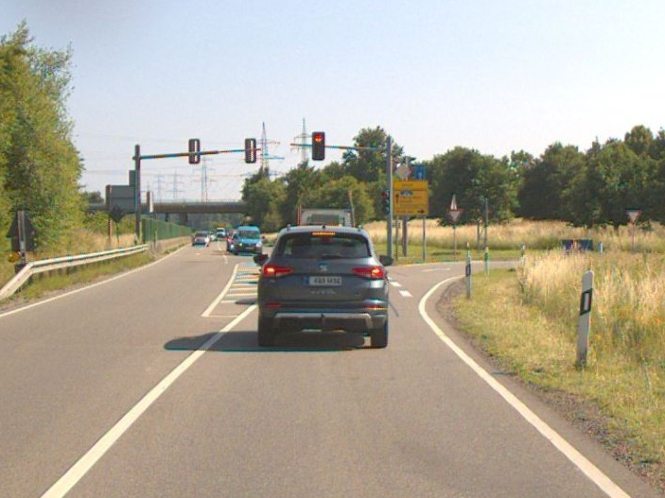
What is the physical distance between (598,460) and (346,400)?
155 inches

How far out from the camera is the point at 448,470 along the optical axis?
9.91 meters

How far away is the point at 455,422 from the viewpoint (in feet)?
40.5

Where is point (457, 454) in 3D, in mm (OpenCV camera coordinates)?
(872, 1362, 10644)

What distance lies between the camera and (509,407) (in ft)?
44.2

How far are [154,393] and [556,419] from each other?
391 cm

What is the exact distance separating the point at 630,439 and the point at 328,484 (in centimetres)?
293

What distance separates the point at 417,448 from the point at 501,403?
10.0 feet

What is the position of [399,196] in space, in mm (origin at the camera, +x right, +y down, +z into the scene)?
(3371, -2549, 76473)

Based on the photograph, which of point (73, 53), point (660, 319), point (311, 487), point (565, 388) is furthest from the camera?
point (73, 53)

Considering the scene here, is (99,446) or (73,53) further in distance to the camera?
(73,53)

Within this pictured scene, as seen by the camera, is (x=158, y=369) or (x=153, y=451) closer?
(x=153, y=451)

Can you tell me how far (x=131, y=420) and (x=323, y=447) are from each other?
83.2 inches

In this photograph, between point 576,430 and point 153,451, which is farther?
point 576,430

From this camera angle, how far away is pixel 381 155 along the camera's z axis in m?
76.1

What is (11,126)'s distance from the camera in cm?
5448

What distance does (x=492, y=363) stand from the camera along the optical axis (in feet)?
60.3

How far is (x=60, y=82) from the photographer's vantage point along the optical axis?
59.1 metres

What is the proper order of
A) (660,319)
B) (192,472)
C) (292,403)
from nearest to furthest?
1. (192,472)
2. (292,403)
3. (660,319)

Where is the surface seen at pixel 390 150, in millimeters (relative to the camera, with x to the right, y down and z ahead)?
(2960, -4809, 78539)

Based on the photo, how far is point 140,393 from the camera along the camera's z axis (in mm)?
14289

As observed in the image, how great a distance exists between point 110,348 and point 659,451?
10.6 metres

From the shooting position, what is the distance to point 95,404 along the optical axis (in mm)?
13455
